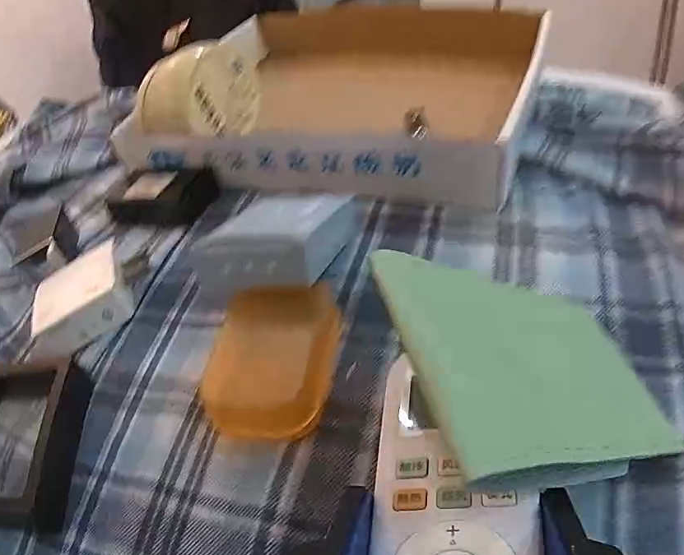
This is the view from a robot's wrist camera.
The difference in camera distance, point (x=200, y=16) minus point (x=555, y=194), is 106.7 centimeters.
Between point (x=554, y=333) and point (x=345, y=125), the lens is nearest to point (x=554, y=333).
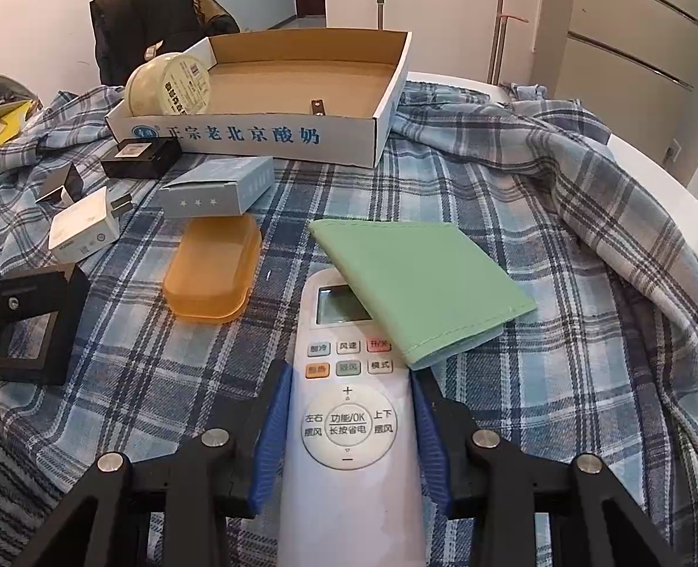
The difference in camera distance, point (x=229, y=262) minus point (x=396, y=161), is -7.7 centimeters.
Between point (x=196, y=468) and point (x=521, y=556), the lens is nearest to point (x=521, y=556).
